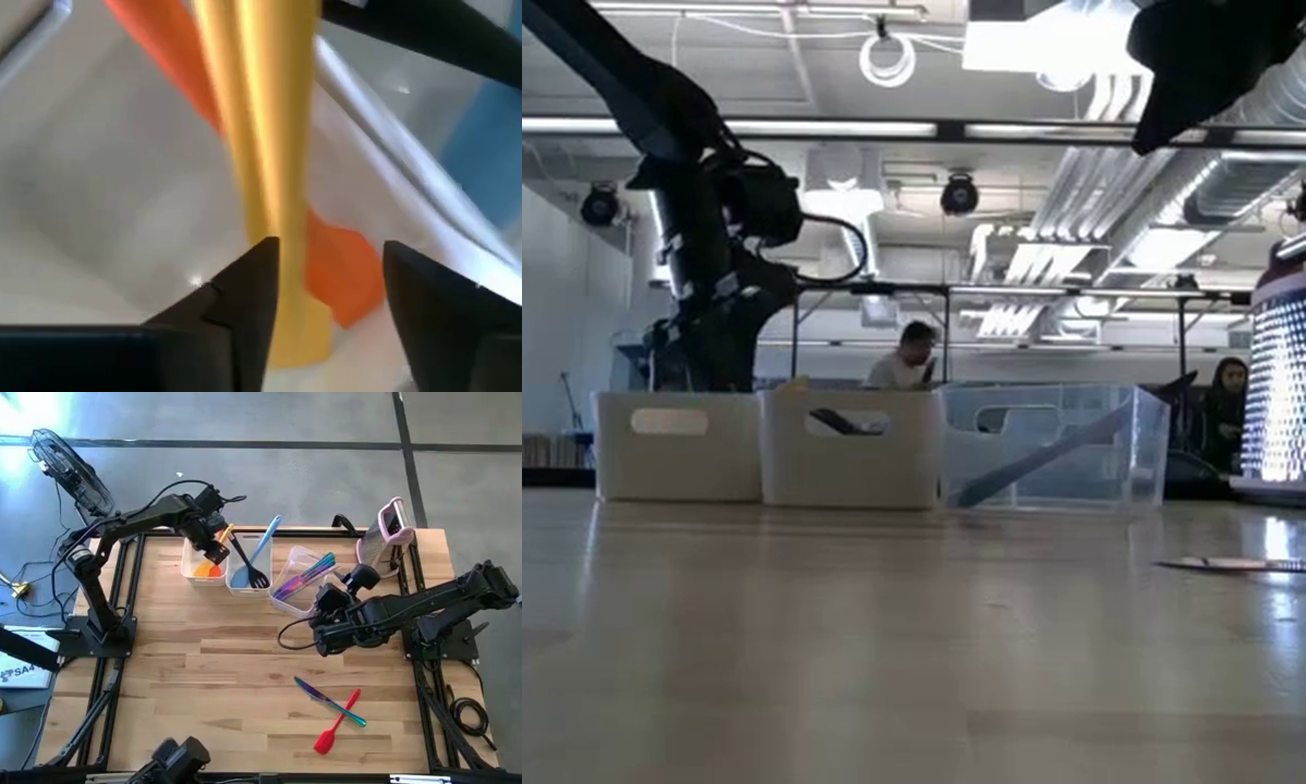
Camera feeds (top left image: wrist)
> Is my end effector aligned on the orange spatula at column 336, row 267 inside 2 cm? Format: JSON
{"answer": false}
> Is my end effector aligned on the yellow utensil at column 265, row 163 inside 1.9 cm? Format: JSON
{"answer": false}
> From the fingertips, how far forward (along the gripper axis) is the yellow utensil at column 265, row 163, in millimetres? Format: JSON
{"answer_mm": 13}
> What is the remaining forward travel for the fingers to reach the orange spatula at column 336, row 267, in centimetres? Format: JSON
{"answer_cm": 5.5}
